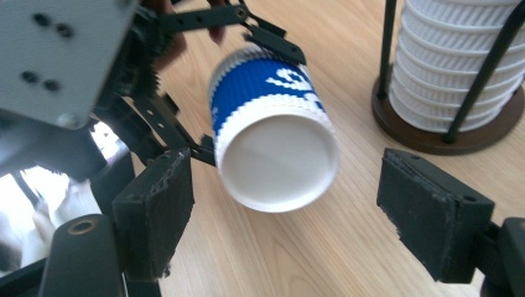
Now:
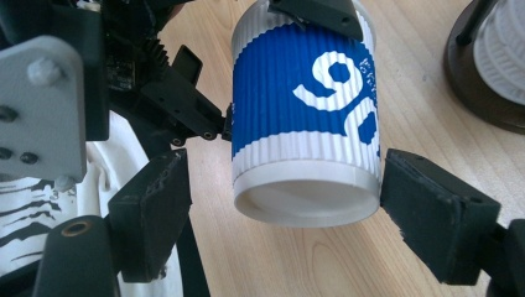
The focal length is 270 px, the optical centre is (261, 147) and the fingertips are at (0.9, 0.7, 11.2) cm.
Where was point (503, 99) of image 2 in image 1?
[418, 130]
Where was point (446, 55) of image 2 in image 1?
[373, 107]
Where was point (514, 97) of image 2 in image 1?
[425, 126]
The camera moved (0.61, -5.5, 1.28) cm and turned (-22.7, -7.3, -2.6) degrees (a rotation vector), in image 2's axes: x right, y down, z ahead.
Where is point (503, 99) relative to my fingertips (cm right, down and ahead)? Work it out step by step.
In image 1: (418, 130)
Lens distortion: small
Corrected for the turn = (418, 130) rotated by (22.7, 7.3, 2.6) degrees = (494, 16)
Shift in y = 16 - 99 = -83 px
Pixels from centre = 16 - 147 = -131 px
Depth = (focal length * move down - pixels from centre * move ahead) / shift = (270 * (-5.5) - (-131) * 1.28) / (-83) = (-1485 - (-167.68)) / (-83) = -1317.32 / (-83) = 15.9 cm
Right of the camera ~ 14.4 cm
Down from the camera ~ -2.9 cm
Offset = (right, down, depth) - fingertips = (14.4, -2.9, 15.9) - (0.9, 0.7, 11.2) = (13.5, -3.6, 4.7) cm
Between the fingers? no
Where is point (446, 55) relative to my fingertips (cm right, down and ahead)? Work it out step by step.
In image 1: (373, 107)
Lens distortion: small
Corrected for the turn = (373, 107) rotated by (22.7, 7.3, 2.6) degrees = (443, -16)
Shift in y = -16 - 55 = -71 px
Pixels from centre = -16 - 147 = -163 px
Depth = (focal length * move down - pixels from centre * move ahead) / shift = (270 * (-5.5) - (-163) * 1.28) / (-71) = (-1485 - (-208.64)) / (-71) = -1276.36 / (-71) = 18.0 cm
Right of the camera ~ 12.5 cm
Down from the camera ~ -6.2 cm
Offset = (right, down, depth) - fingertips = (12.5, -6.2, 18.0) - (0.9, 0.7, 11.2) = (11.6, -6.9, 6.8) cm
Between the fingers? no
